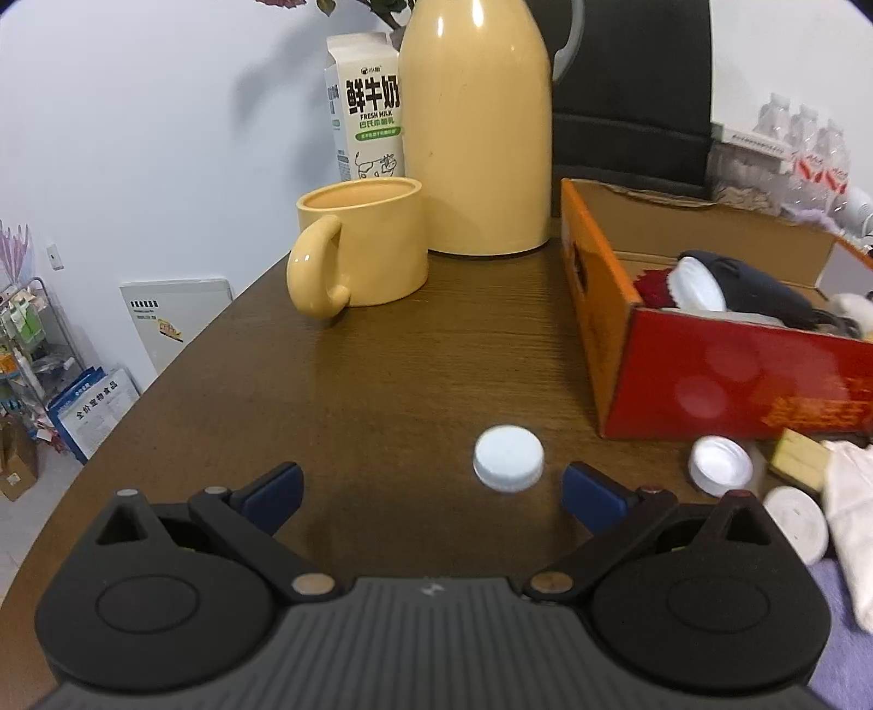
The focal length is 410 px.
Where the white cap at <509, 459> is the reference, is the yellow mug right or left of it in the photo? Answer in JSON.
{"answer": "left"}
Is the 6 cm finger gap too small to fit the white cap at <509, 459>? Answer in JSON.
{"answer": false}
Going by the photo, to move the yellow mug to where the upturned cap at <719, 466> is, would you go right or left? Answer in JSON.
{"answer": "right"}
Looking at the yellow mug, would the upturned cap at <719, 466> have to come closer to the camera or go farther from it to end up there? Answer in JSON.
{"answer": "farther"}
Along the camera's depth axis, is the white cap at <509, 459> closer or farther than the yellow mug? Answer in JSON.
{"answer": "closer"}
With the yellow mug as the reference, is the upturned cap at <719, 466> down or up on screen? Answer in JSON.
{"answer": "down"}
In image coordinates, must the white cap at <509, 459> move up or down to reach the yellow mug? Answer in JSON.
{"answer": "up"}
